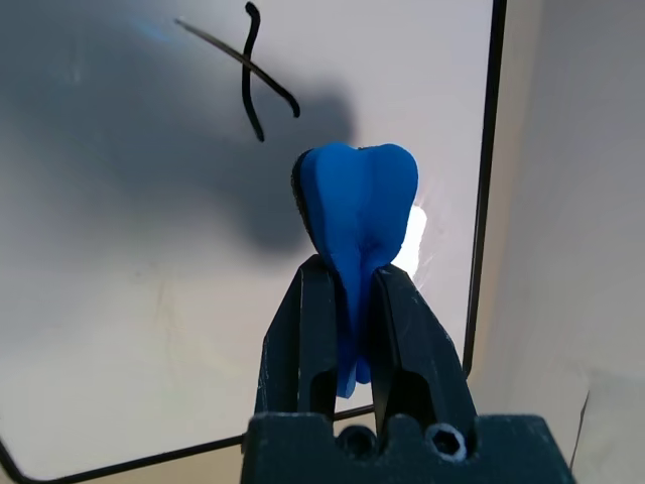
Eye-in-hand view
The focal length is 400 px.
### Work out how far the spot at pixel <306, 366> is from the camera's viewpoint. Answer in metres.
0.08

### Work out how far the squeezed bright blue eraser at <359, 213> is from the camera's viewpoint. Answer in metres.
0.11

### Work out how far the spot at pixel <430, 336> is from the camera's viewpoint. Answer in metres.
0.09

